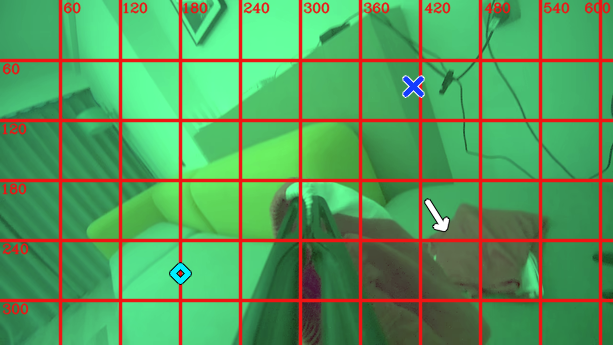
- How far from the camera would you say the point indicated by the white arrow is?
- about 54.6 cm
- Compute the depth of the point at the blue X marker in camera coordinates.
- about 77.1 cm
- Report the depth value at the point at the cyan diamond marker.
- about 101.6 cm
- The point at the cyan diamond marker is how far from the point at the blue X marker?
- about 118.9 cm
